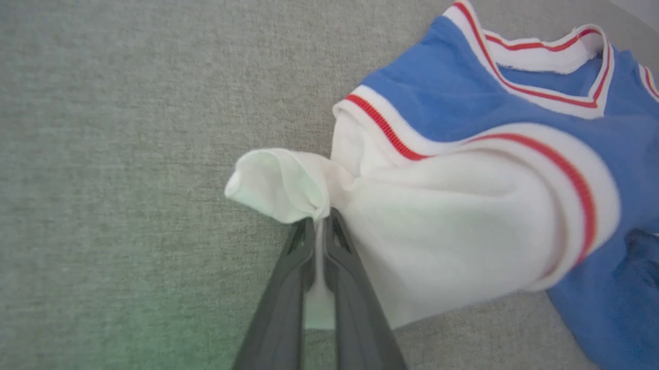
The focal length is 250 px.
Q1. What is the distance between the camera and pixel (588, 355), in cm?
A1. ~13.2 cm

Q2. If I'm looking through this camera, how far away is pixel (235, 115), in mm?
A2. ~95 mm

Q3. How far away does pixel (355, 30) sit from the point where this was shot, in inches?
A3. ~4.8 in

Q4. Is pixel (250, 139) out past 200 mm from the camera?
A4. no

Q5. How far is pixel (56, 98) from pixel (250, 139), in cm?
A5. ~6.5 cm

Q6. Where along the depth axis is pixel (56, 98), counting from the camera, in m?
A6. ~0.080 m

